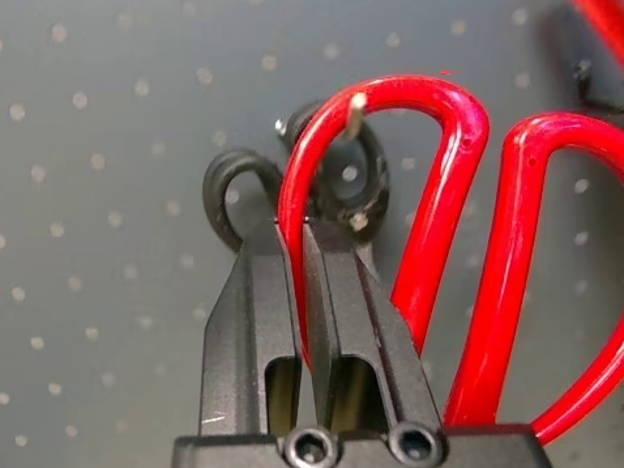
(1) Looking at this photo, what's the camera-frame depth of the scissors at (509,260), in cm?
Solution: 15.7 cm
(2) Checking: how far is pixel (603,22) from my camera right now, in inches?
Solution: 6.5 in
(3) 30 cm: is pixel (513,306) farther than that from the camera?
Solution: no
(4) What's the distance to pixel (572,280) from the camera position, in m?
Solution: 0.228 m
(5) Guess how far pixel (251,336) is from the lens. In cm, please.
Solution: 13.2 cm
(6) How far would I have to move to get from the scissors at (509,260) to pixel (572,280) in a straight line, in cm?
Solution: 8.8 cm
